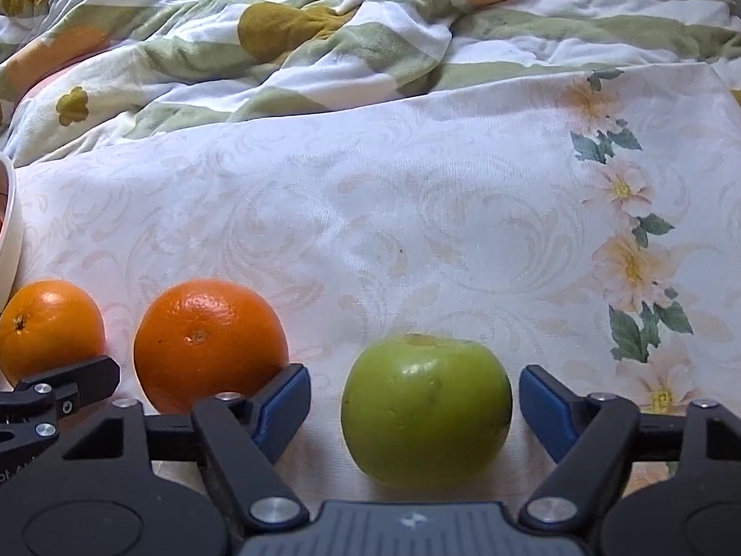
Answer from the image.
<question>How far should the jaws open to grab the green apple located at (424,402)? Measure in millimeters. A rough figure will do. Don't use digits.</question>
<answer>Forty-four millimetres</answer>
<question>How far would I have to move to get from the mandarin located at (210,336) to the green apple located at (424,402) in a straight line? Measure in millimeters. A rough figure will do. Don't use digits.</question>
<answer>Seventy-four millimetres</answer>
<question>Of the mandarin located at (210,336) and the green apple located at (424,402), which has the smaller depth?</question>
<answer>The green apple</answer>
